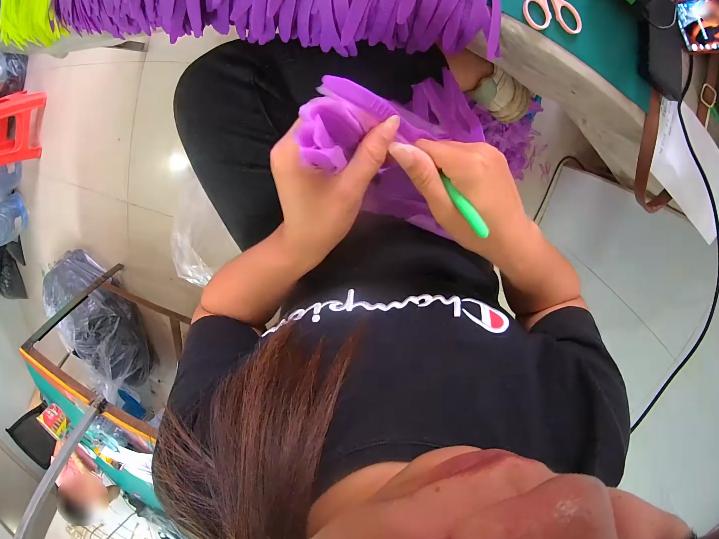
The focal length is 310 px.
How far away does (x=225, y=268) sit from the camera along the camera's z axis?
32.5cm

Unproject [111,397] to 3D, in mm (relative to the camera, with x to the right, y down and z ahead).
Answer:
(-1337, 733, 1162)

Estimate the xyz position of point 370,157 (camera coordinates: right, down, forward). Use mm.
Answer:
(7, -72, 191)

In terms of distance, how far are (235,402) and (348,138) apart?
0.200 meters

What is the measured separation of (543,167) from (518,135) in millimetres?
305

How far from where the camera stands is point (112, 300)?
1179mm

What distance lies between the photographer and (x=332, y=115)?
158mm

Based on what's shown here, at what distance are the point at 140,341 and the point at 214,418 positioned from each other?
5.106 feet

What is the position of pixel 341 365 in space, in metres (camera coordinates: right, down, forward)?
(-0.013, 0.070, 0.215)

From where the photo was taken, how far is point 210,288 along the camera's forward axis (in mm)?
339

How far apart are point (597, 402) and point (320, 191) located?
0.253 m

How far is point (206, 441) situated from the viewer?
181 mm

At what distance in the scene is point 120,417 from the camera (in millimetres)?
623

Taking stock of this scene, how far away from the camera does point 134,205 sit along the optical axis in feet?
3.609

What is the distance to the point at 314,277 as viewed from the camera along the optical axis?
0.404 metres

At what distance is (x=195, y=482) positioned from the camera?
15.7cm
